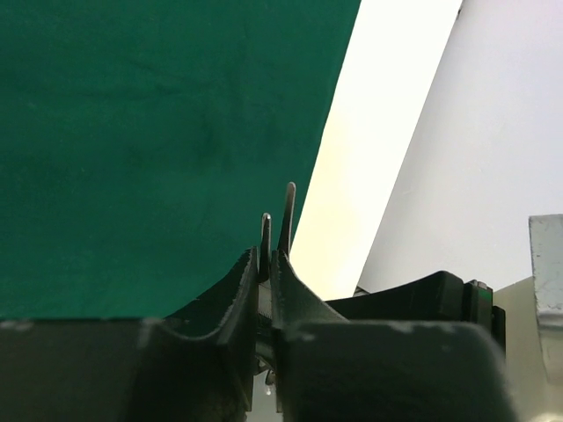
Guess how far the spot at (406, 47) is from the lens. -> I'd estimate 58.8 centimetres.
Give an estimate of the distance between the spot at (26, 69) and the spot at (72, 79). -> Around 2.7 centimetres, point to point.
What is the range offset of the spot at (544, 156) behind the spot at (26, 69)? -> Close to 44.2 centimetres.
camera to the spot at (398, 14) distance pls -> 52.8 centimetres, roughly.
